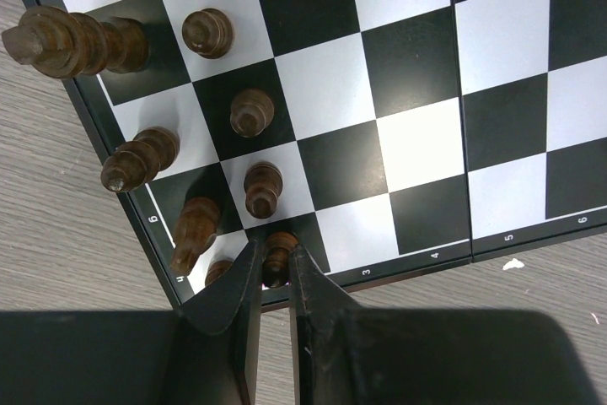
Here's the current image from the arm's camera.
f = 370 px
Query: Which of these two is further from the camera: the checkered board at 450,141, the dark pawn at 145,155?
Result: checkered board
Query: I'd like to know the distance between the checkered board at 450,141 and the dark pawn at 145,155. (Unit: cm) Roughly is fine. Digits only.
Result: 11
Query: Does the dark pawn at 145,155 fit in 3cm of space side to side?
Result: yes
